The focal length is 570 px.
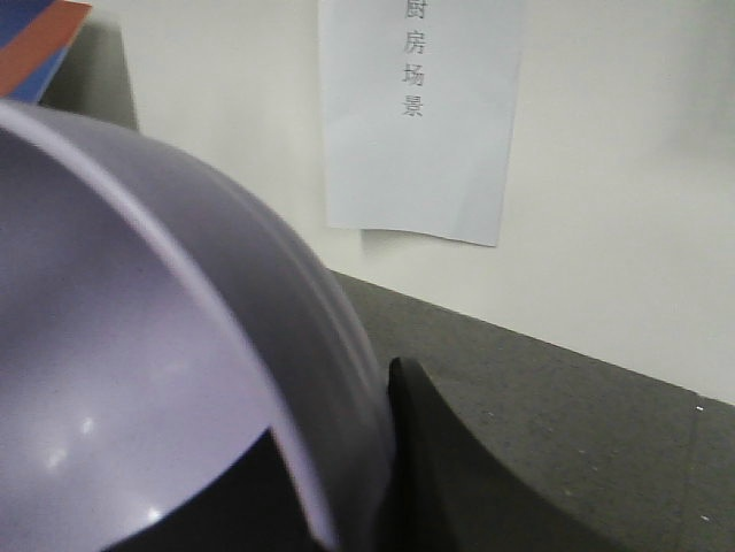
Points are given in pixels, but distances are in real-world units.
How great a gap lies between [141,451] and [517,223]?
1.756 feet

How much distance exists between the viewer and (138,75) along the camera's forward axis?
0.841 m

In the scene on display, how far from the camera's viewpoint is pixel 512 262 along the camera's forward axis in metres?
0.657

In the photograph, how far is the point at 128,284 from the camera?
0.476 feet

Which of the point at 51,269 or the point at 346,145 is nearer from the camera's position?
the point at 51,269

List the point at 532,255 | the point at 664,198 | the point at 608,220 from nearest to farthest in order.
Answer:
the point at 664,198
the point at 608,220
the point at 532,255

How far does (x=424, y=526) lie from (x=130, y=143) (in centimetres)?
6.6

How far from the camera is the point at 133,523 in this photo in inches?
5.84

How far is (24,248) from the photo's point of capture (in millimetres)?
134

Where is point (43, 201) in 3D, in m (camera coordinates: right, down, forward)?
(-0.068, -0.011, 0.121)

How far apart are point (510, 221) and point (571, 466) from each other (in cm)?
25.5

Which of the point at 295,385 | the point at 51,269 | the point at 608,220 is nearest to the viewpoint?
the point at 295,385

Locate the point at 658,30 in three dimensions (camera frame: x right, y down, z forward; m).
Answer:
(0.241, -0.187, 0.479)

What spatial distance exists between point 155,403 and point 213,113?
70.5 centimetres

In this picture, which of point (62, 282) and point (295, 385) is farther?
point (62, 282)

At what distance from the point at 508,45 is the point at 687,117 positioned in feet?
0.558

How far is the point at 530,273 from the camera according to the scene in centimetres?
65.1

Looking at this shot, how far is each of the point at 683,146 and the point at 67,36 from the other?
0.755m

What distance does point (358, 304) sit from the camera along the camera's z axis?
75.4cm

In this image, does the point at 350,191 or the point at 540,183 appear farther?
the point at 350,191

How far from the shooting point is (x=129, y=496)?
0.150 meters

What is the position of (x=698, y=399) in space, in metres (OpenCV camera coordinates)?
(0.342, 0.148, 0.596)

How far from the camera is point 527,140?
580 millimetres
